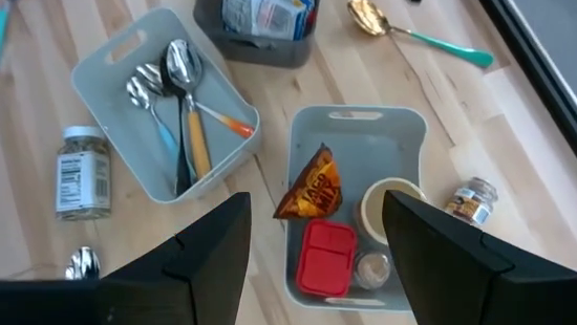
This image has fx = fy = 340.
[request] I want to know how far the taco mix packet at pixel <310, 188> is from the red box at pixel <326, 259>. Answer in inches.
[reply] The distance is about 3in.
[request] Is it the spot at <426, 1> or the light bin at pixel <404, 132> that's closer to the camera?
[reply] It's the light bin at pixel <404, 132>.
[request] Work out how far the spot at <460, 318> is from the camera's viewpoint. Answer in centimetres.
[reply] 7cm or so.
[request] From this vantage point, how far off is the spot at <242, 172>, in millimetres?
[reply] 421mm, roughly.
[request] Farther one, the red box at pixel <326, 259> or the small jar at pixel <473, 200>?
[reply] My answer is the small jar.
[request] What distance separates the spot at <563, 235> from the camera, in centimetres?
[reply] 39cm.
